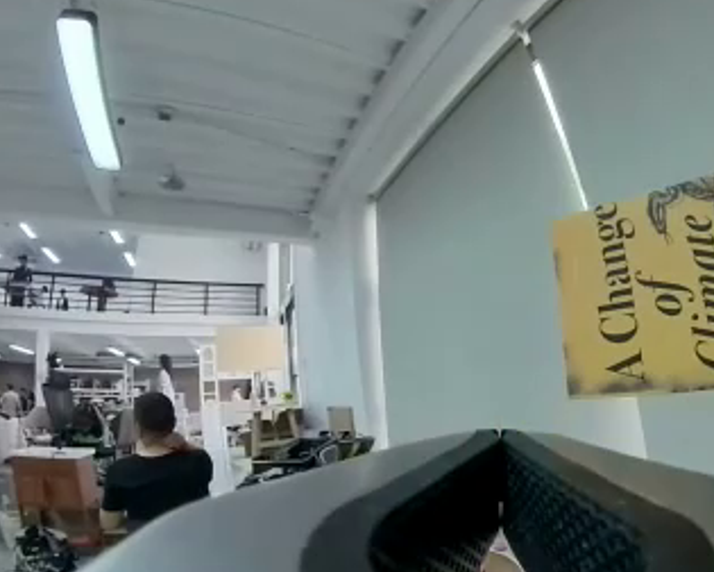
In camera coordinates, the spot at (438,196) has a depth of 1.79 metres.
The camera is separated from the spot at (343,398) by 2.70 metres.
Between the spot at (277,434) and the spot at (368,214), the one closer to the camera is the spot at (368,214).
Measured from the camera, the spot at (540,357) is 1.14 metres away.
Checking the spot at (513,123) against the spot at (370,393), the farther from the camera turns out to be the spot at (370,393).
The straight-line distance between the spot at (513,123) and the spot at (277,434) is 3.53 metres.
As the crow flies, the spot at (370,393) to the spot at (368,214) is 1.28 metres.
